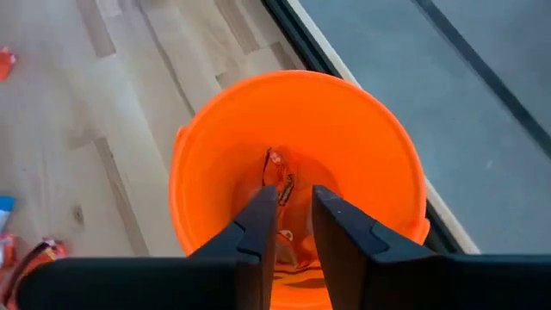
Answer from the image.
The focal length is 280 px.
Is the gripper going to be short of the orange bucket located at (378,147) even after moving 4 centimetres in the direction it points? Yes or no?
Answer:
Yes.
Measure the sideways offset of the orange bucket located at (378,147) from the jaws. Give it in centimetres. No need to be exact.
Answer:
6 centimetres right.
